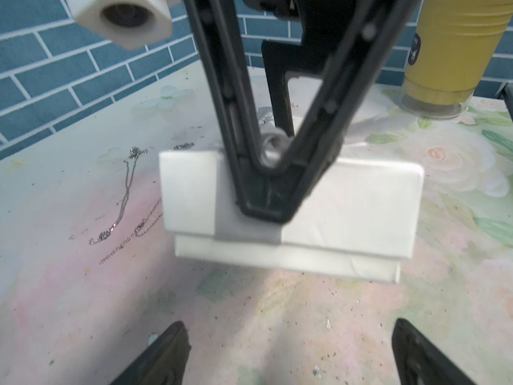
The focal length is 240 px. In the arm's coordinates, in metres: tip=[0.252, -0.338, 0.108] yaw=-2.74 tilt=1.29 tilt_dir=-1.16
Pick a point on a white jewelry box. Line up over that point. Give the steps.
White jewelry box: at (353, 210)
Spot straight below the gripper: (293, 379)
Gap right in the image ≈ 0.020 m
Gap up in the image ≈ 0.010 m
Image right, in the arm's axes = (cos(yaw), sin(yaw)) = (cos(-2.74), sin(-2.74)) = (-0.920, -0.391)
Image up, in the arm's axes = (-sin(yaw), cos(yaw)) = (0.391, -0.920)
Move = gap right × image right + gap up × image up = 0.020 × (-0.920, -0.391) + 0.010 × (0.391, -0.920) = (-0.014, -0.017) m
Target = tip + move = (0.252, -0.338) + (-0.014, -0.017) = (0.238, -0.355) m
Distance to move = √((-0.014)² + (-0.017)²) = 0.022 m
Lined up to begin with (within 0.02 m)? 0.022 ≥ 0.02, so no
